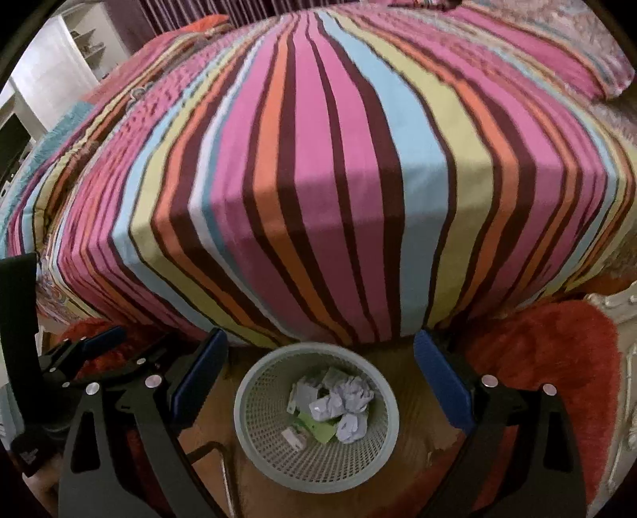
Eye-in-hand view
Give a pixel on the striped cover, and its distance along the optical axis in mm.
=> 339,179, 146 millimetres
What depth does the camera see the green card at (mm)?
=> ~406 millimetres
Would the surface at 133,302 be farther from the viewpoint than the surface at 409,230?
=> yes
